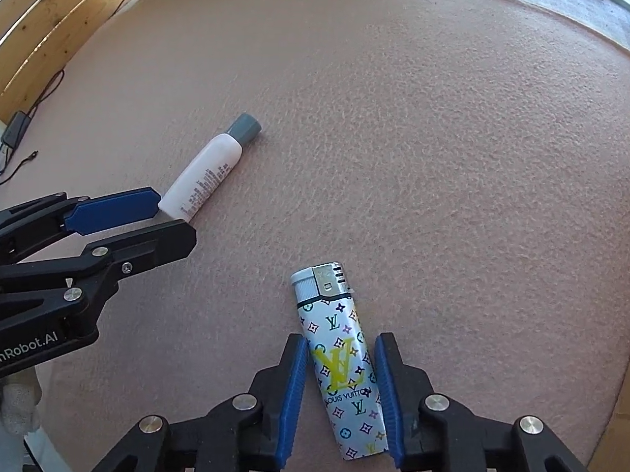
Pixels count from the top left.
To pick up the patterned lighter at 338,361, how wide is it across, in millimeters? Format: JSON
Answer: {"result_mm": 22}
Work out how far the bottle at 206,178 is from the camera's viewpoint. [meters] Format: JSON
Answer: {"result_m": 0.154}
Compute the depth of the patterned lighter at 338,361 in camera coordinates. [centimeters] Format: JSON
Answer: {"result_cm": 11.7}
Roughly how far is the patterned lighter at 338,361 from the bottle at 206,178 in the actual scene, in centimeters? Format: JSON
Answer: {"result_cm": 11.5}
